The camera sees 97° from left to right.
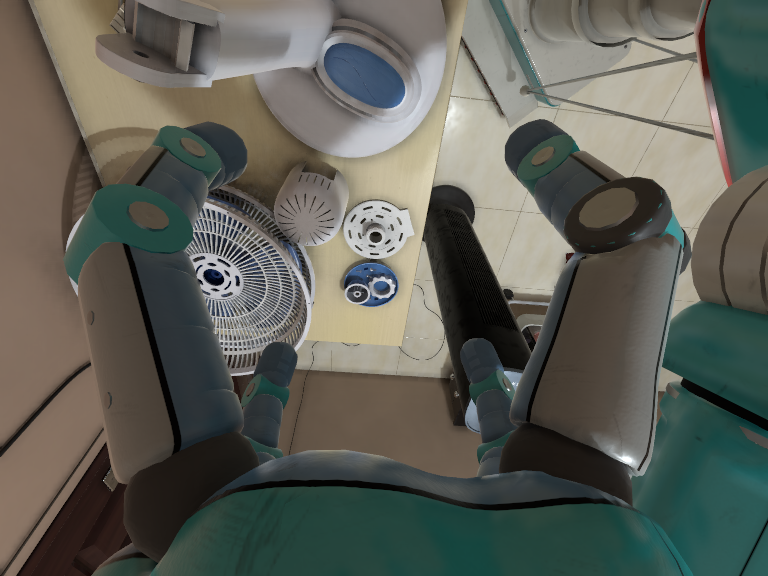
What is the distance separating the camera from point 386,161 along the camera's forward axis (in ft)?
1.81

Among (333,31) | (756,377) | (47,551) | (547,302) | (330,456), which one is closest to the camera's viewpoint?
(330,456)

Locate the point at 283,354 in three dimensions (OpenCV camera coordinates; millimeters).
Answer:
(-43, 28, 145)

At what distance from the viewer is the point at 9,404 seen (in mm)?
457

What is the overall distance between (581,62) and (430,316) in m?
1.22

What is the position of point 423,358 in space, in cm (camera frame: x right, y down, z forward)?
(23.5, 42.0, 203.2)

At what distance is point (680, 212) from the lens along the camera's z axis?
4.864ft

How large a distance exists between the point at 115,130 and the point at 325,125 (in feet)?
1.07

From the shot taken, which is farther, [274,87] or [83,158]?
[83,158]

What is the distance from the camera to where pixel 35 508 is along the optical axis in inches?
19.97

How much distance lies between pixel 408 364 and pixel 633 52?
1697 millimetres

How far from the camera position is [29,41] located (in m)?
0.45

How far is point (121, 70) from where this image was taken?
0.497 feet

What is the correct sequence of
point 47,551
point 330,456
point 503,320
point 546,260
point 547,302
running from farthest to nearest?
point 547,302 > point 546,260 > point 503,320 > point 47,551 > point 330,456

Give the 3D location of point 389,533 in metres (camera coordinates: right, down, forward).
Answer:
(0.000, 0.020, 0.028)

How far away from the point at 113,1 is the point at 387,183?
0.42 metres

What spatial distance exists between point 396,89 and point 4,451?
698 mm

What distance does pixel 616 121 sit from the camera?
1.26 meters

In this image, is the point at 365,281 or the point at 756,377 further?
the point at 365,281

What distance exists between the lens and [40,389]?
0.50 metres

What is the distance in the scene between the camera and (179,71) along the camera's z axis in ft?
0.55

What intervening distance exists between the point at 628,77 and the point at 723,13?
123.5cm

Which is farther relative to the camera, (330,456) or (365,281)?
(365,281)
